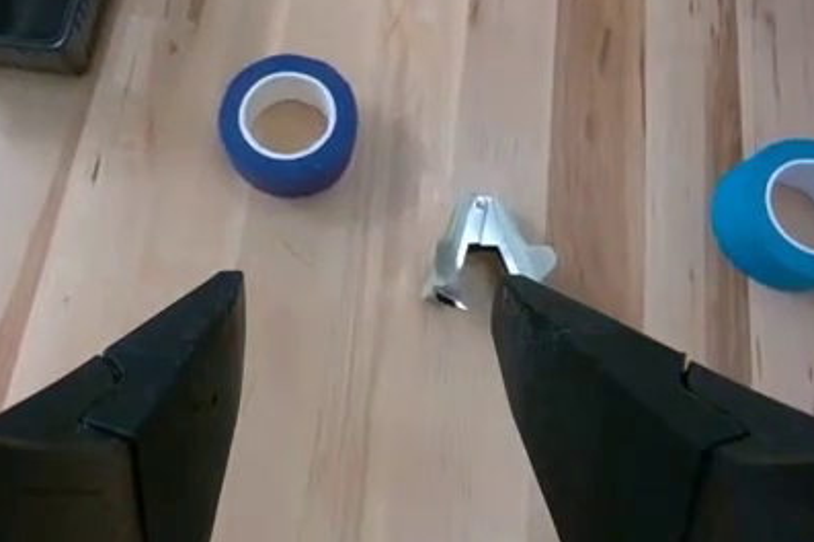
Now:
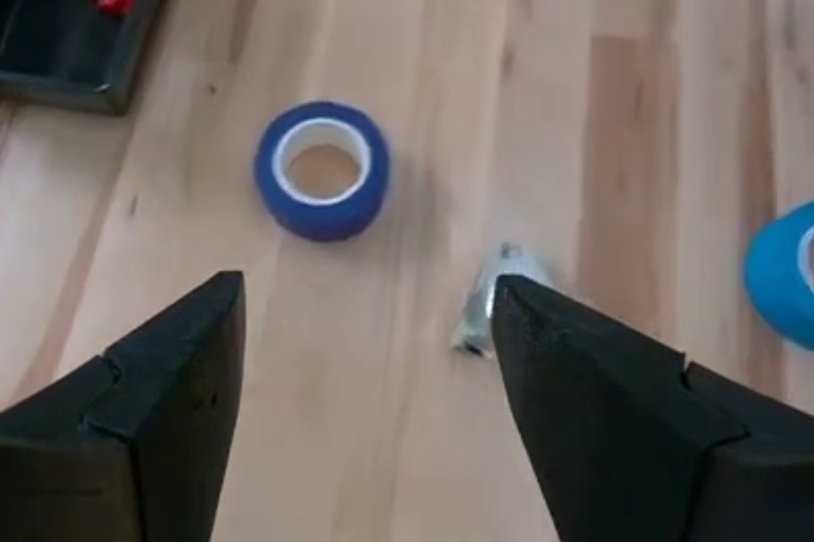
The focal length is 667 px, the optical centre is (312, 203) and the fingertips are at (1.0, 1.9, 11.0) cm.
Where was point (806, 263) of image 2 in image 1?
[772, 204]
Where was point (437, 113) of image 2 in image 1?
[405, 63]
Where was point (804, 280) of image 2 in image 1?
[770, 221]
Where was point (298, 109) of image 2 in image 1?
[262, 63]
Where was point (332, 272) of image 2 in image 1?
[301, 227]
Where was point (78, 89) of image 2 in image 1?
[34, 46]
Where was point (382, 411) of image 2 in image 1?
[354, 365]
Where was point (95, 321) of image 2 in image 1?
[63, 287]
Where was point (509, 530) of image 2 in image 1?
[482, 478]
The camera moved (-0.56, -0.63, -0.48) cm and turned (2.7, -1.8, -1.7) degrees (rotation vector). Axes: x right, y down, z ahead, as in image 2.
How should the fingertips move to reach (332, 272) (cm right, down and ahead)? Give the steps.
Match in image 1: (301, 227)
Lens distortion: small
Corrected for the turn = (301, 227) rotated by (-2.7, 1.8, 1.7) degrees = (321, 259)
Disparity in y = 259 - 272 = -13 px
Pixels from centre = 259 - 203 = 56 px
Depth = (focal length × move down - pixels from centre × move ahead) / disparity = (667 × (-0.63) - 56 × (-0.48)) / (-13) = (-420.21 - (-26.88)) / (-13) = -393.33 / (-13) = 30.3 cm
Right of the camera = (x - centre x) × depth / focal length = (332 - 312) × 30.3 / 667 = 0.9 cm
Down from the camera = (y - centre y) × depth / focal length = (272 - 203) × 30.3 / 667 = 3.1 cm
From the fingertips = (right, down, depth) - fingertips = (0.9, 3.1, 30.3) - (1.0, 1.9, 11.0) = (-0.1, 1.2, 19.3) cm
Between the fingers? no
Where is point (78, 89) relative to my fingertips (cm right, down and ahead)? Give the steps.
Match in image 1: (34, 46)
Lens distortion: small
Corrected for the turn = (34, 46) rotated by (-2.7, 1.8, 1.7) degrees = (65, 73)
Disparity in y = 73 - 89 = -16 px
Pixels from centre = 73 - 203 = -130 px
Depth = (focal length × move down - pixels from centre × move ahead) / disparity = (667 × (-0.63) - (-130) × (-0.48)) / (-16) = (-420.21 - 62.4) / (-16) = -482.61 / (-16) = 30.2 cm
Right of the camera = (x - centre x) × depth / focal length = (78 - 312) × 30.2 / 667 = -10.6 cm
Down from the camera = (y - centre y) × depth / focal length = (89 - 203) × 30.2 / 667 = -5.2 cm
From the fingertips = (right, down, depth) - fingertips = (-10.6, -5.2, 30.2) - (1.0, 1.9, 11.0) = (-11.6, -7.1, 19.2) cm
Between the fingers? no
